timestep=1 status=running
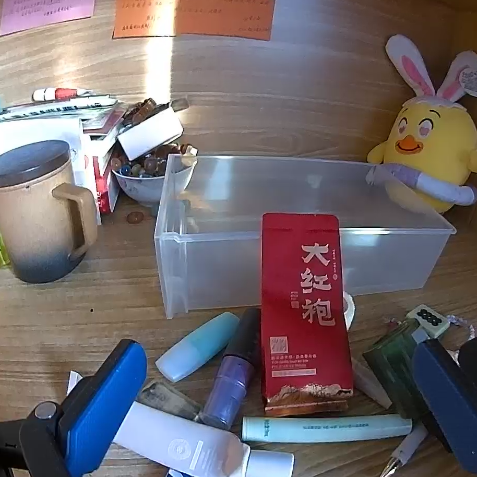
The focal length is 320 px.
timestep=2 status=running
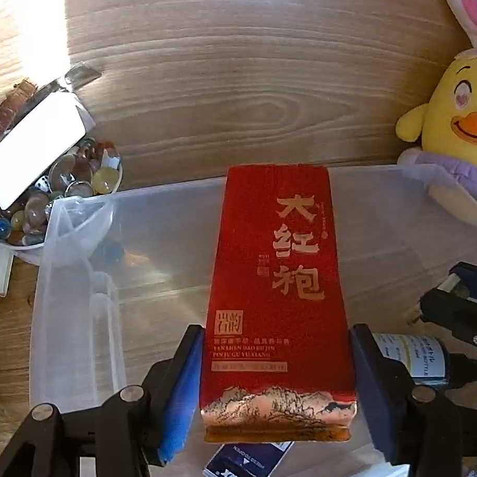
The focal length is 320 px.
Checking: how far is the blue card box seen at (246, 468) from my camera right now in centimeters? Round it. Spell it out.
thirteen centimetres
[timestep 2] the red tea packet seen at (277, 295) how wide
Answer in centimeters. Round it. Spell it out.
five centimetres
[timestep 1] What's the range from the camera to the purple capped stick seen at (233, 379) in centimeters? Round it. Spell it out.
eighteen centimetres
